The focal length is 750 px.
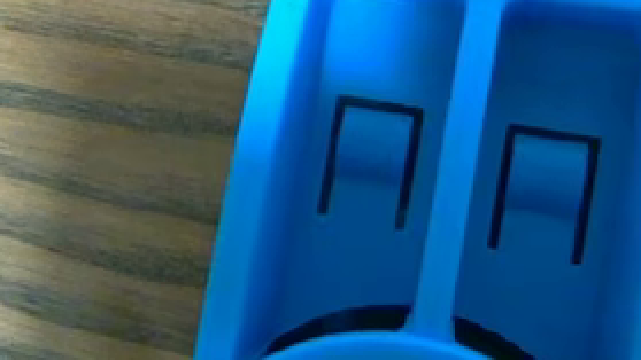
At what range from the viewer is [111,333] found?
11.6 cm

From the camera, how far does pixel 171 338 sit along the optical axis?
0.114m

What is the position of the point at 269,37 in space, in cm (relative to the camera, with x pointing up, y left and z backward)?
(1.8, 0.6, -9.1)

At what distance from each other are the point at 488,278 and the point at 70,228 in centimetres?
6.5

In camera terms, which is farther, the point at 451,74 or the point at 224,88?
the point at 224,88

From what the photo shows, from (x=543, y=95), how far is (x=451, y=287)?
2.7 centimetres

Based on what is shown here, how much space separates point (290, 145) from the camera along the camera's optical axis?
9.2cm

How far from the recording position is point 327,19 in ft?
0.312

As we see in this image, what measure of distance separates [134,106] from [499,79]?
5.6cm

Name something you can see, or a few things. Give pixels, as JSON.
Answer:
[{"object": "blue plastic case", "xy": [479, 154]}]

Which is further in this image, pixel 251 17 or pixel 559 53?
pixel 251 17

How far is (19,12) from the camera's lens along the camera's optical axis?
120mm

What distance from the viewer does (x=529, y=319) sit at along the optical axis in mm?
92

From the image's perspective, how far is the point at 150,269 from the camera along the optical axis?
0.377 ft

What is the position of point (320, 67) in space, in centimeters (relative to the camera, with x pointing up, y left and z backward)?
(1.5, 0.0, -9.6)

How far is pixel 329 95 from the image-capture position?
0.096 metres

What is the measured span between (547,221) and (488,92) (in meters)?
0.017
